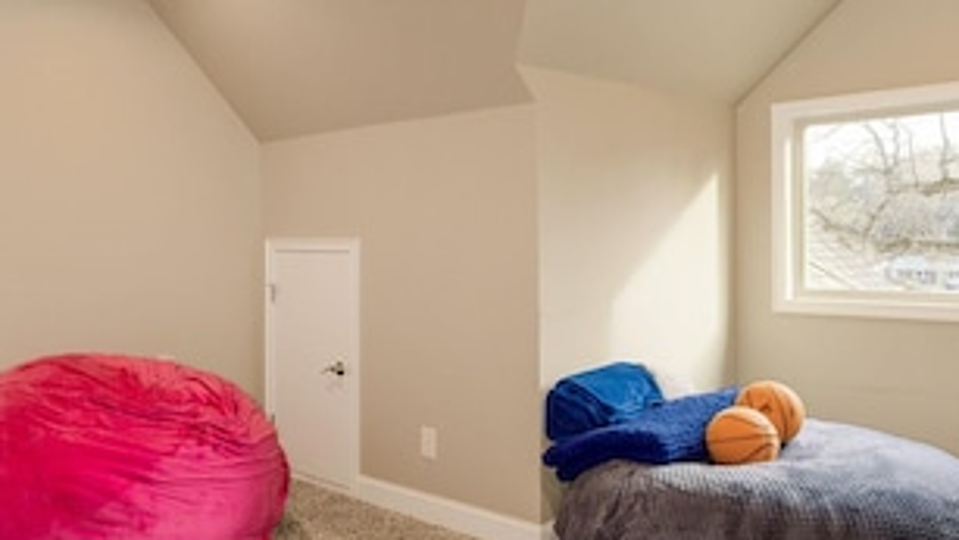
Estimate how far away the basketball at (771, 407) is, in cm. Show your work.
Endpoints: (744, 386), (798, 435)
True span ≈ 27.9 cm
Apparent span = √((798 − 744)² + (435 − 386)²) = 73 px
Focal length ≈ 920 px
Depth = focal length × true span / apparent span = 920 × 27.9 / 73 = 351.6 cm
